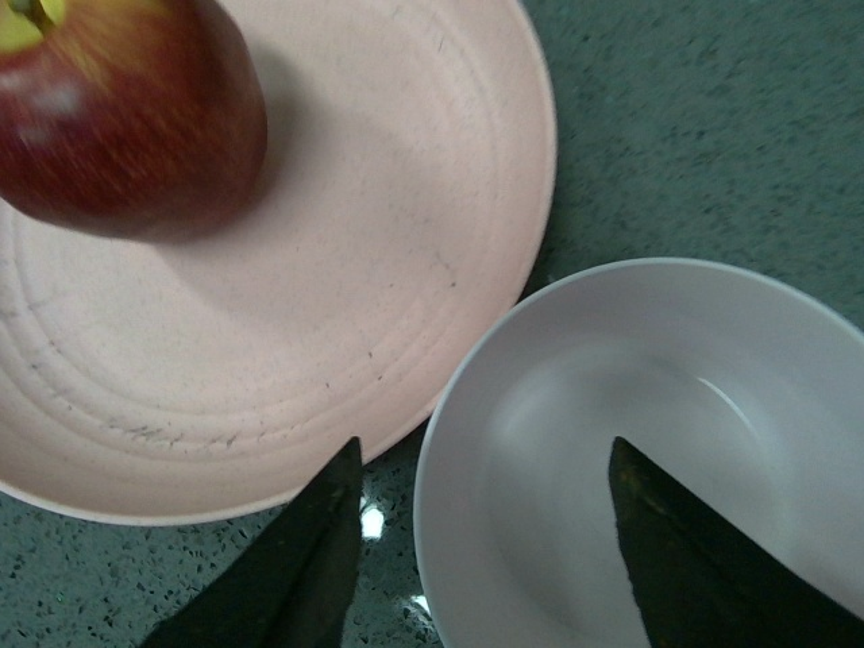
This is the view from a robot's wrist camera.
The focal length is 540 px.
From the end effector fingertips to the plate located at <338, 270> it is 0.100 m.
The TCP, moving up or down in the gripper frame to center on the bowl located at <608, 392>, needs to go 0.029 m down.
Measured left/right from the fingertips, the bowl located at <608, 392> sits 0.045 m right.
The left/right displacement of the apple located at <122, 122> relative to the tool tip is 0.080 m left.
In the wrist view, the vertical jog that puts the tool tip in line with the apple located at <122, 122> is 0.050 m up.
